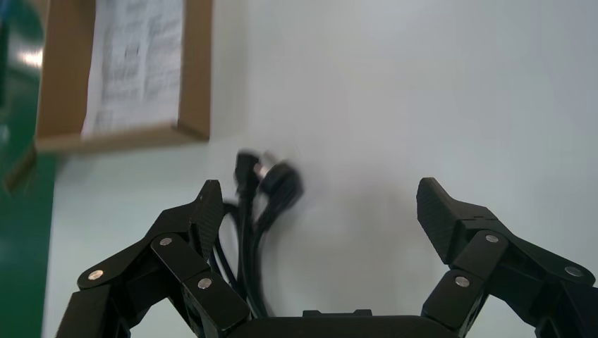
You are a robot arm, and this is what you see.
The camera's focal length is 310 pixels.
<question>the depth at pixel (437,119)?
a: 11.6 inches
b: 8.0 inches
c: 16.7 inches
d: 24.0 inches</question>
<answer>a</answer>
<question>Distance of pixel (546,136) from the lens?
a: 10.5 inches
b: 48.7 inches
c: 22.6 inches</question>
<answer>a</answer>
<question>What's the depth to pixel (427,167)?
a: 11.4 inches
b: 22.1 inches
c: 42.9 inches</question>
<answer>a</answer>
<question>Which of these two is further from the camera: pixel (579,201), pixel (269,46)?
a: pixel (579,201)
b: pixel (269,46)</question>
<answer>b</answer>
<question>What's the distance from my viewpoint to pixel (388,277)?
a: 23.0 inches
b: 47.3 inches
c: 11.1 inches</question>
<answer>c</answer>
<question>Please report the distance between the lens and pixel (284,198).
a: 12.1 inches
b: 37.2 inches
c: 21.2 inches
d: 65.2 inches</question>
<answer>a</answer>
